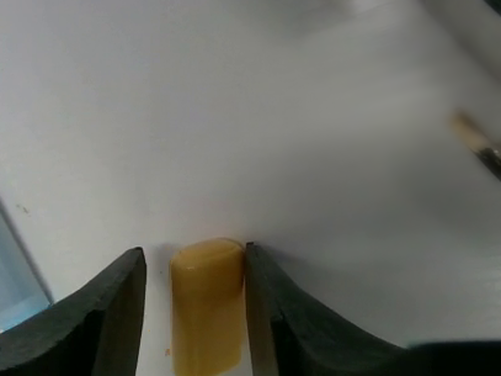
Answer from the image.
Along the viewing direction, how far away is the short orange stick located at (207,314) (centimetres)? 14.2 cm
